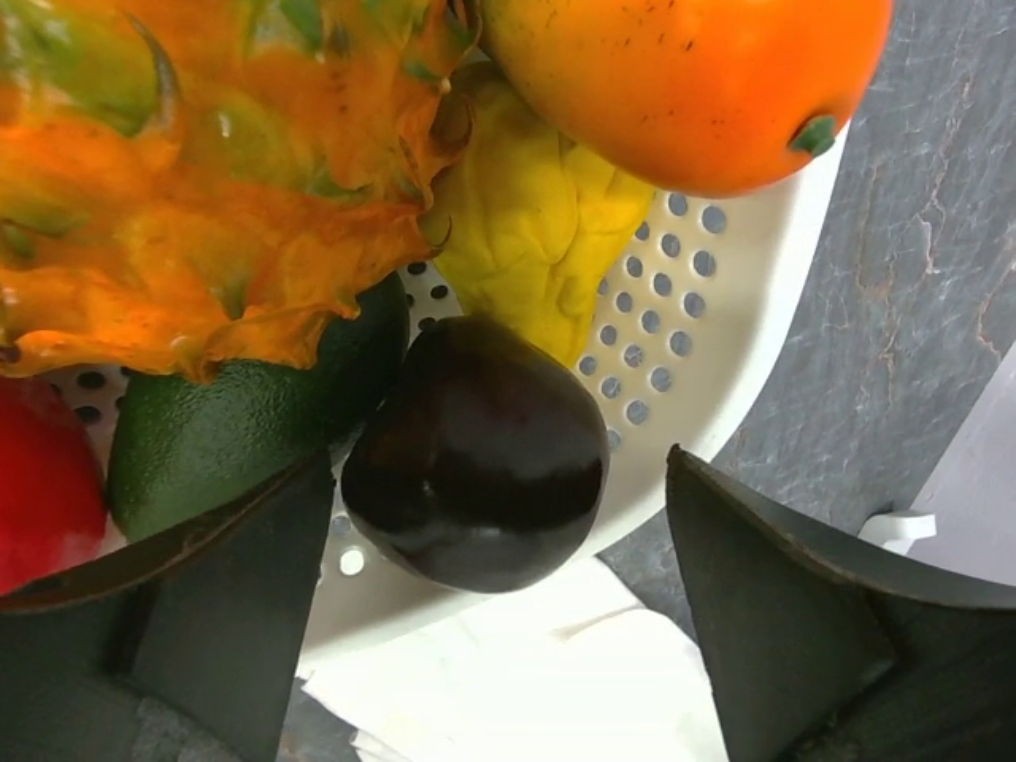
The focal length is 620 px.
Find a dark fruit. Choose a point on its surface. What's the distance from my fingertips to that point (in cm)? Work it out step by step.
Where the fingertips would meet: at (497, 469), depth ≈ 14.9 cm
Dark fruit: at (469, 451), depth ≈ 12.9 cm
Forward = object depth - fingertip depth = 12.9 - 14.9 = -2.0 cm
Right of the fingertips ≈ -0.6 cm
Down from the fingertips ≈ -0.6 cm
Straight-line distance = √(forward² + right² + down²) = √((-2.0)² + (-0.6)² + (-0.6)²) = 2.2 cm
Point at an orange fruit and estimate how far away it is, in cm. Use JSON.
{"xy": [683, 80], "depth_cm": 8.5}
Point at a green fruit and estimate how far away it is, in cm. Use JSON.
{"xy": [205, 443], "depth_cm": 14.4}
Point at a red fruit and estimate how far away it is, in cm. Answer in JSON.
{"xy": [30, 477], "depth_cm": 13.1}
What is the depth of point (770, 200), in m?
0.136
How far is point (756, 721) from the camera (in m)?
0.098
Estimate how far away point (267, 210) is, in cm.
7.7
